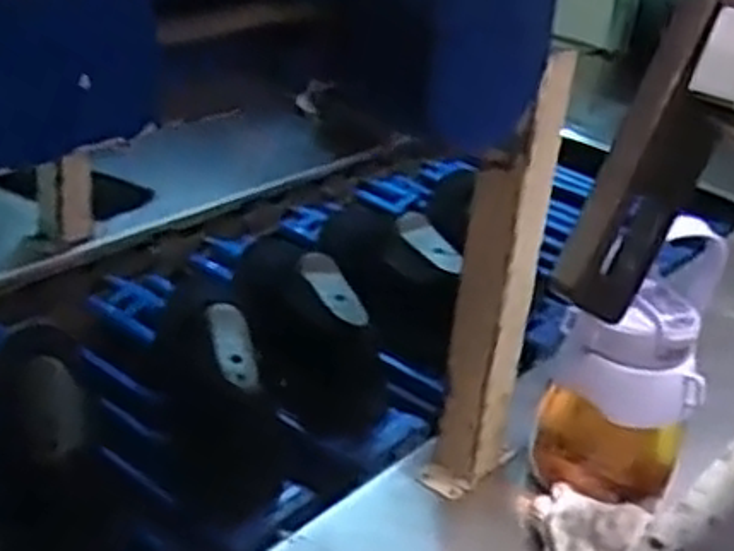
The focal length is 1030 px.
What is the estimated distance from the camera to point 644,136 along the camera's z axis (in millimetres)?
217

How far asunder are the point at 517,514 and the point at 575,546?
3.55 inches

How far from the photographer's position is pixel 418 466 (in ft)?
2.64

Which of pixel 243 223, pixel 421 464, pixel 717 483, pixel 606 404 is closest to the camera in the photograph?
pixel 717 483

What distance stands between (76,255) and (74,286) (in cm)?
4.2

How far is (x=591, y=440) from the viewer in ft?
2.56

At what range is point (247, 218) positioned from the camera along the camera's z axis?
121.6 centimetres

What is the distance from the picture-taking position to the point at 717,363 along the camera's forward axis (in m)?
0.99

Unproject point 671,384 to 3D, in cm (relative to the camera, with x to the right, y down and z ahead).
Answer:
(21.4, 7.6, 72.4)

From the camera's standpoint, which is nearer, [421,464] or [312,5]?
[312,5]

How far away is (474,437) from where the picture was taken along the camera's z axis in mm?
764

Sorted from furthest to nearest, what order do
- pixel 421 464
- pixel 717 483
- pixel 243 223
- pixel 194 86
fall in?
pixel 243 223 → pixel 421 464 → pixel 717 483 → pixel 194 86

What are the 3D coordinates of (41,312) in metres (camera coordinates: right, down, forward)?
(-0.332, 0.038, 1.055)

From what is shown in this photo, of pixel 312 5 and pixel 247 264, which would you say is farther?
pixel 247 264

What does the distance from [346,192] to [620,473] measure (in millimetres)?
669

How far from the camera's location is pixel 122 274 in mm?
1106

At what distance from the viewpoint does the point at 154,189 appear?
1.18 meters

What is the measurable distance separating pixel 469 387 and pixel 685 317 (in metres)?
0.16

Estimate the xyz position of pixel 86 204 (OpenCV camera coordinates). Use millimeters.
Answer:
(-287, -73, 1058)

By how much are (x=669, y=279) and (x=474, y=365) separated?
0.492 ft

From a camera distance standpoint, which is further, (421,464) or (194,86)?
(421,464)

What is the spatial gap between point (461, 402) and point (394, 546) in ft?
0.37

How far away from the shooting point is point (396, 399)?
0.88 m
